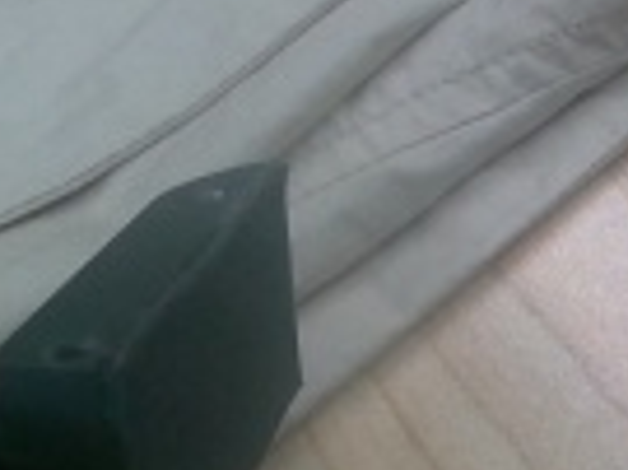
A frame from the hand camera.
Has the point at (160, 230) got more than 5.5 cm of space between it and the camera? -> yes
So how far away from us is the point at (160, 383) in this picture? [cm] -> In this image, the depth of the point at (160, 383) is roughly 7.2 cm.
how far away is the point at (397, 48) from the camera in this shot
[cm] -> The point at (397, 48) sits 12.6 cm from the camera.
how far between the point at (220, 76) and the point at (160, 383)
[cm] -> The segment joining the point at (220, 76) and the point at (160, 383) has a length of 5.9 cm.
